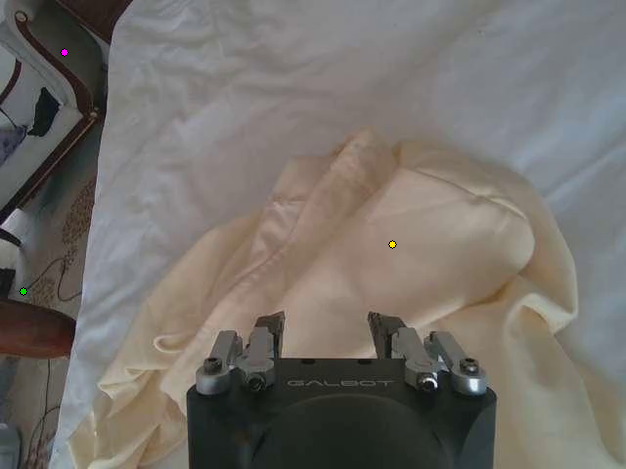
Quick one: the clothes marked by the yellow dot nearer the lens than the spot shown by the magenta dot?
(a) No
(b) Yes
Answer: b
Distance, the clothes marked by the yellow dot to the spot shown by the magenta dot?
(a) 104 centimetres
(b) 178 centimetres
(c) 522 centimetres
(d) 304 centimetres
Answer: d
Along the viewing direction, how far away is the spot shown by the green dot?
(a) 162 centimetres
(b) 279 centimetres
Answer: b
